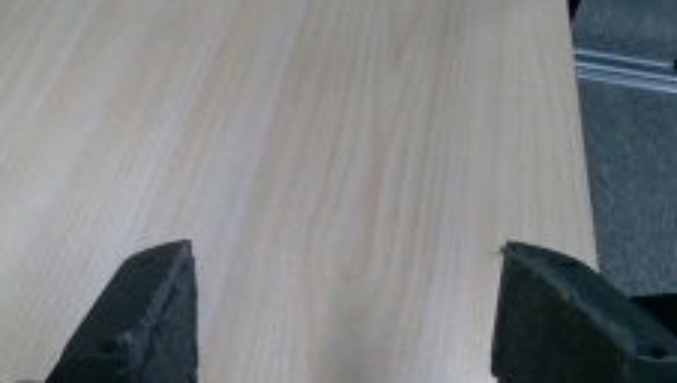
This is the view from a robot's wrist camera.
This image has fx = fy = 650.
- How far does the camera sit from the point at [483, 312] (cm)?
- about 18.4cm
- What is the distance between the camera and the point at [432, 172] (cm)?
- about 21.8cm
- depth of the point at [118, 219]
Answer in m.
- about 0.193m
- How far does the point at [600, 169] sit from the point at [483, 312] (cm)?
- about 112.1cm
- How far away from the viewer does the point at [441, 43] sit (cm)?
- about 26.5cm
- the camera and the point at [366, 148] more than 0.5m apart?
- no
